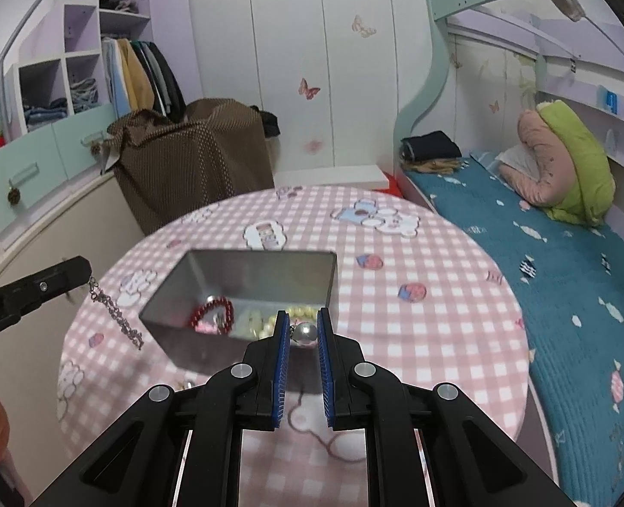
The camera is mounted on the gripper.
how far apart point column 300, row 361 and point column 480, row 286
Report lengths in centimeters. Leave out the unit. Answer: 22.1
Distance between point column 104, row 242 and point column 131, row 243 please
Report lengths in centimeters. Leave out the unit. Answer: 16.7
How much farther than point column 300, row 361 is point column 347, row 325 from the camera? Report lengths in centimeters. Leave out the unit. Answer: 8.1
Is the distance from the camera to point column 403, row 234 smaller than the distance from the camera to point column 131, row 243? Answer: Yes
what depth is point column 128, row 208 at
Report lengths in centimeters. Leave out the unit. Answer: 91.1
